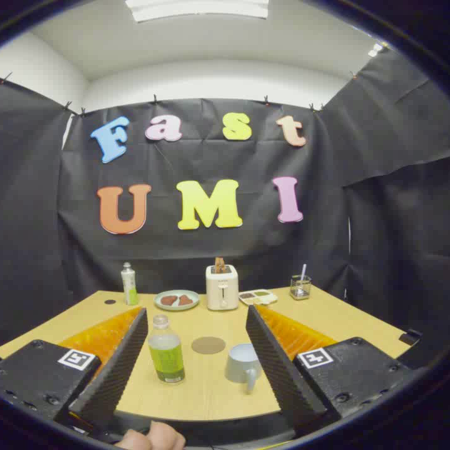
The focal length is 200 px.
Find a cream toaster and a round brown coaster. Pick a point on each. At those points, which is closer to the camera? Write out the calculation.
Cream toaster: pixel (222, 287), depth ~ 74.0 cm
Round brown coaster: pixel (209, 344), depth ~ 47.9 cm
Comparison: 47.9 < 74.0
Answer: round brown coaster
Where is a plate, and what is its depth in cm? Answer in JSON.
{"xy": [176, 301], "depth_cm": 82.1}
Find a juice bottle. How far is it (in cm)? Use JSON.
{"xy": [165, 350], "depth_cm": 28.7}
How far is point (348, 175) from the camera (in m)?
0.977
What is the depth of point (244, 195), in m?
1.113
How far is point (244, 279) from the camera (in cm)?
108.0
